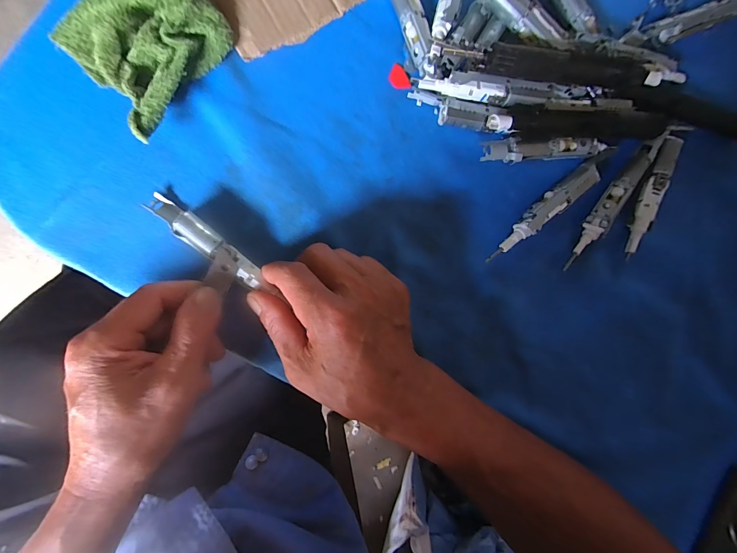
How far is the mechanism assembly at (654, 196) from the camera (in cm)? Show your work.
Endpoints: (678, 137), (626, 257)
True size: about 11.3 cm
Size in pixels = sqrt((678 - 626)^2 + (257 - 137)^2) = 131 px
Focal length: about 340 px
Distance = focal length * true size / size in pixels = 340 * 11.3 / 131 = 29.3 cm
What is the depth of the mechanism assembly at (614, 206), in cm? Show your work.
Endpoints: (658, 137), (564, 270)
True size: about 13.8 cm
Size in pixels = sqrt((658 - 564)^2 + (270 - 137)^2) = 163 px
Distance = focal length * true size / size in pixels = 340 * 13.8 / 163 = 28.8 cm
